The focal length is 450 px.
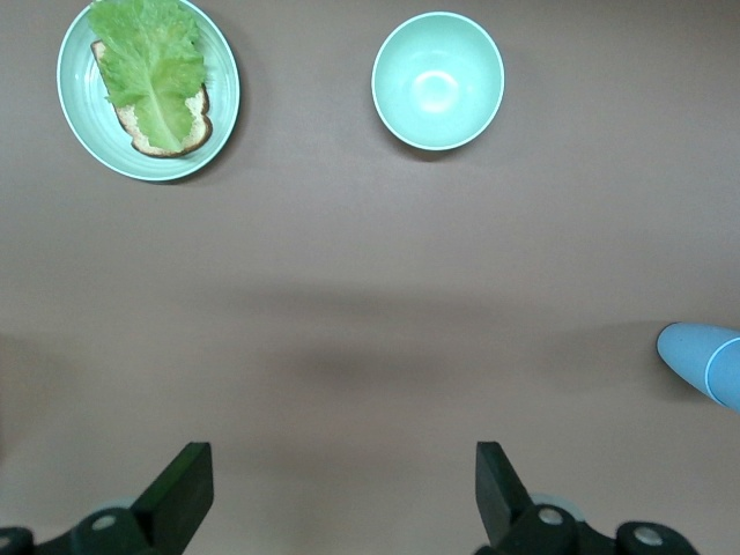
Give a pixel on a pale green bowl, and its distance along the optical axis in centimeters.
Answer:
(437, 80), 49.3 centimeters

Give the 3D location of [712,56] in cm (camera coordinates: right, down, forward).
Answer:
(37.8, -25.3, 49.7)

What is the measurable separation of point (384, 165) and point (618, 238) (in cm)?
29.2

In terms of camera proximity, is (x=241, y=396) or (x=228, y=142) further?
(x=241, y=396)

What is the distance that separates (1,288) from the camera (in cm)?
55.2

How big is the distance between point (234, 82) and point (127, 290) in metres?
0.282

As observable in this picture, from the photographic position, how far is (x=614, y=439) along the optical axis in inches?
22.74

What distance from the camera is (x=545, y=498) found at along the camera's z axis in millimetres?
591

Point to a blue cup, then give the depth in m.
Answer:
(704,360), 0.460 m

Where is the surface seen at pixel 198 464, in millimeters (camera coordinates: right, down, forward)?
(-55, 57, 138)

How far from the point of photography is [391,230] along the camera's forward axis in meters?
0.534

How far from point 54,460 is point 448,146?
643 millimetres

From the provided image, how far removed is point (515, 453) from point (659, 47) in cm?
51.1

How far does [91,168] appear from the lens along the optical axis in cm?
52.6

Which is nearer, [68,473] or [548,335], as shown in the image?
[548,335]

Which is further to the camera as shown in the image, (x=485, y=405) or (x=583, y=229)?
(x=485, y=405)

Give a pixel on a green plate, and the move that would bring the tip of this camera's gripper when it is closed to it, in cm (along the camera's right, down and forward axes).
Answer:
(71, 104), offset (-32.5, -26.0, 32.8)

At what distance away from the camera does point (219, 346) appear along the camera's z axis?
1.843 ft

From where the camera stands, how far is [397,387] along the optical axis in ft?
1.865

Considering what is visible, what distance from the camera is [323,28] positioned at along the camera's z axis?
49.7 cm
